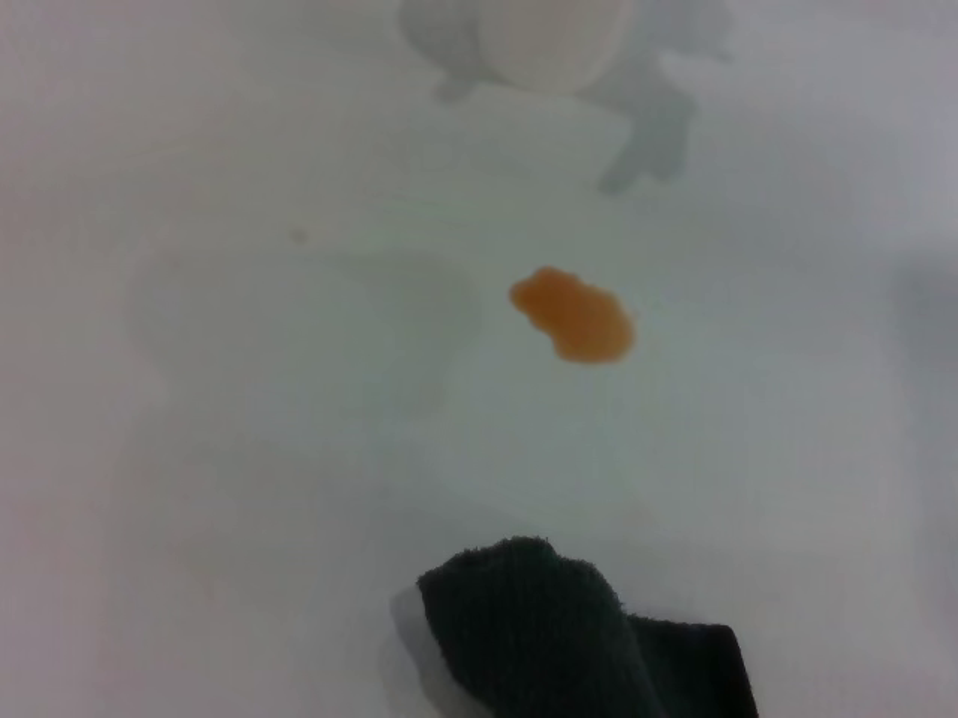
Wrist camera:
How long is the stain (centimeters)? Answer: Approximately 4.1 centimeters
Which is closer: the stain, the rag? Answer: The rag
